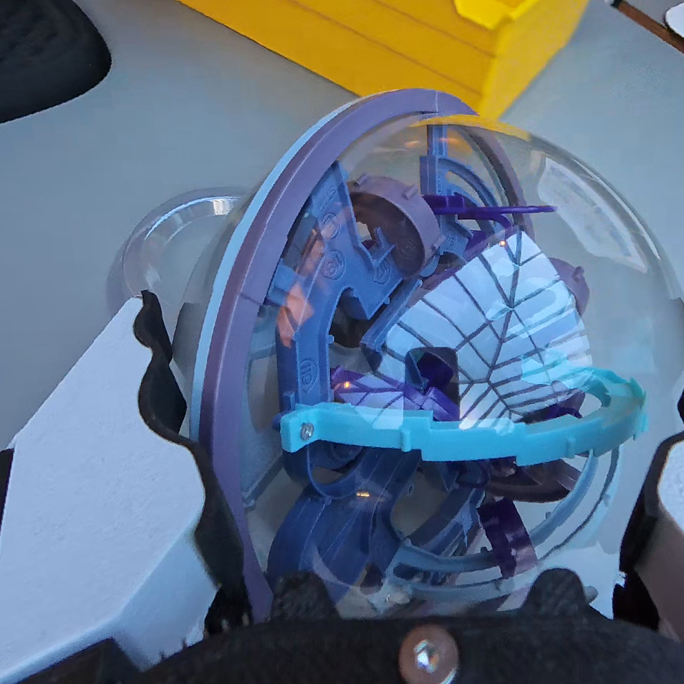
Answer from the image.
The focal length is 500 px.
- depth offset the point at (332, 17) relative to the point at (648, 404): 7.8 inches
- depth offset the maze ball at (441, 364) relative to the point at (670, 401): -1.6 inches
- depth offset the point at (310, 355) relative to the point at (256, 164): -8.0 inches
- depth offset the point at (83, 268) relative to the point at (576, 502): 6.1 inches
